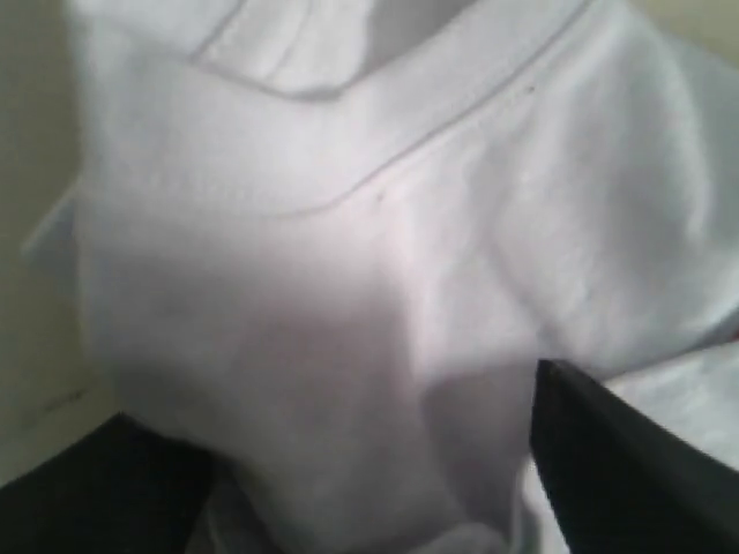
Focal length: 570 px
Give the 3D distance separating the surface at (x=453, y=117) and the surface at (x=669, y=489). (Unit: inches) Number only.
3.0
Depth of the surface at (x=57, y=350) from the viewer, in inches? Number only.
4.3
Is the separation between the surface at (x=37, y=308) and the camera under 10 inches? Write 1 for yes and 0 for no.
1
What depth does the camera see the surface at (x=554, y=326) at, in inches? Number only.
5.0
What's the as-the-crow-flies distance from the surface at (x=487, y=462) to the surface at (x=37, y=308), in inches? Number only.
3.8
